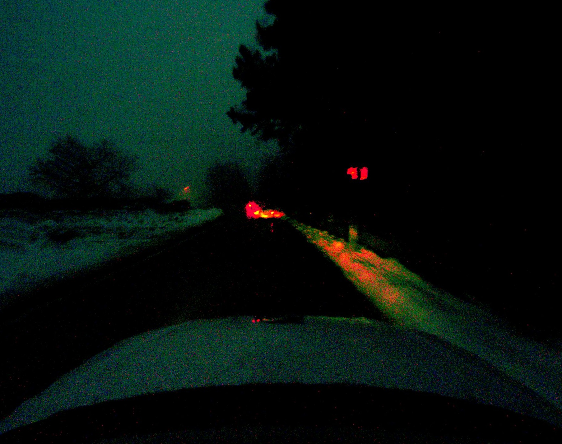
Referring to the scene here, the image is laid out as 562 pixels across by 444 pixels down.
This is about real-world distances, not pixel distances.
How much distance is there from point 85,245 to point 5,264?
2.84 m

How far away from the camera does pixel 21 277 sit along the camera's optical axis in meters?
6.03

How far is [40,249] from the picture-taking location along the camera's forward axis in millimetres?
8796

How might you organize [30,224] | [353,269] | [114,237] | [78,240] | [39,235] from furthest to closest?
[30,224]
[39,235]
[114,237]
[78,240]
[353,269]

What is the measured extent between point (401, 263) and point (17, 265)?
343 inches

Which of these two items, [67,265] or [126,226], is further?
[126,226]

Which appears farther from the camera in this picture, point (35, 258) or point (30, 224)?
point (30, 224)

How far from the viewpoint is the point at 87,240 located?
34.2ft

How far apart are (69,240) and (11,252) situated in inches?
75.7

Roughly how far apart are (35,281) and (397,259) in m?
7.38

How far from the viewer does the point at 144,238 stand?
40.5 ft

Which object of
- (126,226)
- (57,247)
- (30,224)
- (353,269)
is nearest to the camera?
(353,269)

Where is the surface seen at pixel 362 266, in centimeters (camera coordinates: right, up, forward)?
(182, -93, 669)

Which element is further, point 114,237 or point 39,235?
point 39,235

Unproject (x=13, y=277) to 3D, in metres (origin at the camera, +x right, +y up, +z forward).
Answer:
(-5.24, -1.06, 5.99)

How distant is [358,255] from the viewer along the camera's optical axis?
822cm

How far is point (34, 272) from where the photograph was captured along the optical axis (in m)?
6.36

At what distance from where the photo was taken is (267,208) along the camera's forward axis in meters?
23.7

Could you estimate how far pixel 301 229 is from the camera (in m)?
16.5

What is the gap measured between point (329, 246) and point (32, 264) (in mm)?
7904

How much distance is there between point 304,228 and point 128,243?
8.48 metres

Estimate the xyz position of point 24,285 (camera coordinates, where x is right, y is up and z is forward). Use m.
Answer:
(-4.63, -1.13, 5.52)

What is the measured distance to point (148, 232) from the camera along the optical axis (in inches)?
589
